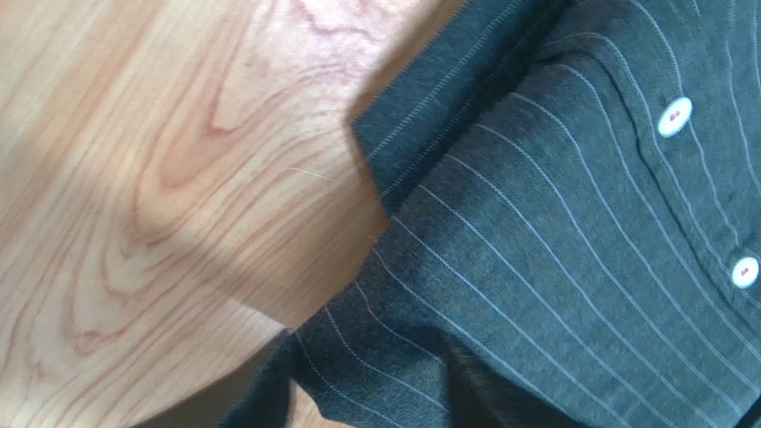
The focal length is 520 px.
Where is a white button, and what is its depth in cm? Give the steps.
Location: (674, 116)
Opposite edges: (660, 135), (689, 99)
Apparent size = √((689 - 660)² + (135 - 99)²) = 46 px
Real size ≈ 1.5 cm
Distance from the camera = focal length × real size / apparent size = 520 × 1.5 / 46 = 17.0 cm
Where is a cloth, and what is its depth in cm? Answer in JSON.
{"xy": [575, 227], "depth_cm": 16.1}
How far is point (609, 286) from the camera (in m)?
0.175
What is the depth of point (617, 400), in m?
0.193
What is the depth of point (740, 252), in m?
0.201
